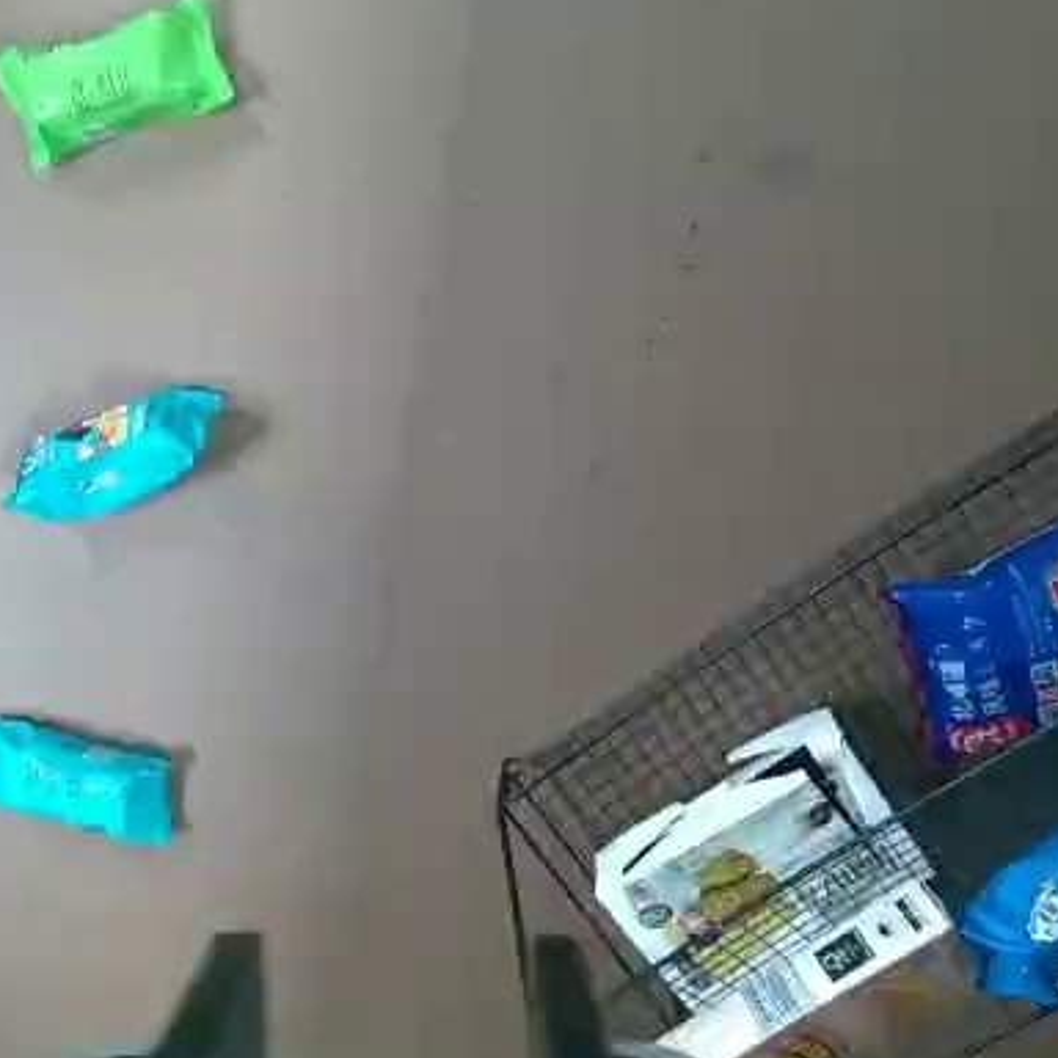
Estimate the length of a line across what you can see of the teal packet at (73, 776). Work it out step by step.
Actual size ~ 5.0 cm
Edges: (63, 819), (84, 736)
Size in the image = sqrt((84 - 63)**2 + (819 - 736)**2) = 86 px
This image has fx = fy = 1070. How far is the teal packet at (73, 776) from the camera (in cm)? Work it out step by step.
Distance = focal length * actual size / size in the image = 1070 * 5.0 / 86 = 62.2 cm
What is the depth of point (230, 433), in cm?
60.7
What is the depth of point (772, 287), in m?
0.556
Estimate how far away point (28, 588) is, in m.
0.639
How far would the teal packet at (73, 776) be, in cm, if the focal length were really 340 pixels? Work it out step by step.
Distance = focal length * actual size / size in the image = 340 * 5.0 / 86 = 19.8 cm
